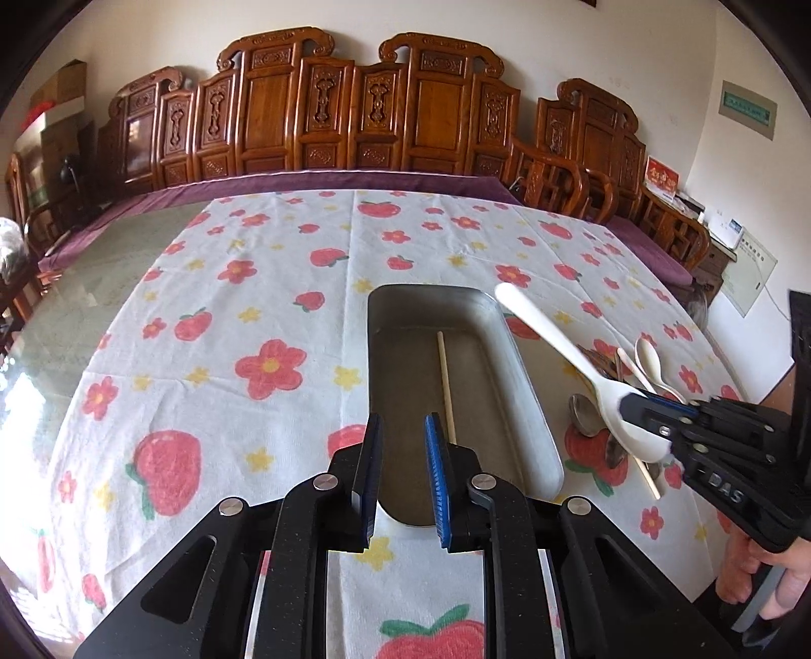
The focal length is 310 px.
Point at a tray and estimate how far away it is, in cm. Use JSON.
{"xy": [500, 419], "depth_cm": 25.8}
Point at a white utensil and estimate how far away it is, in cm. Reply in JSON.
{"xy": [649, 447], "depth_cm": 14.4}
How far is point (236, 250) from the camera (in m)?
0.408
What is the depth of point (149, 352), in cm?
26.1
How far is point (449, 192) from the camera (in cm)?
96.6
